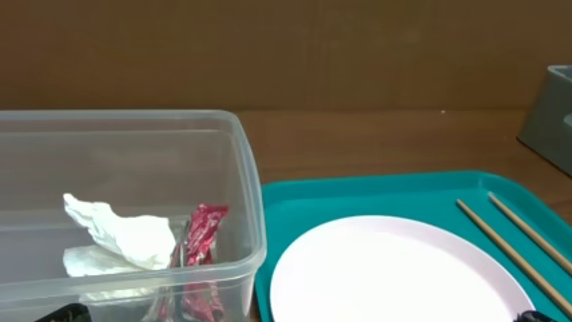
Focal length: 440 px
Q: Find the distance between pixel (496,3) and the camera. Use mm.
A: 594 mm
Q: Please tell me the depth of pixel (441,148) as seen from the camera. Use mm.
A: 552 mm
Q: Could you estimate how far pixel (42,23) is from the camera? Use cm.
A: 51.8 cm
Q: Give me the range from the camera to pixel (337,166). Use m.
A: 0.495 m
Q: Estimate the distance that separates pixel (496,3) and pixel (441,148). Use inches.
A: 8.9 in
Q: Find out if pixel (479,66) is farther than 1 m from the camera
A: No
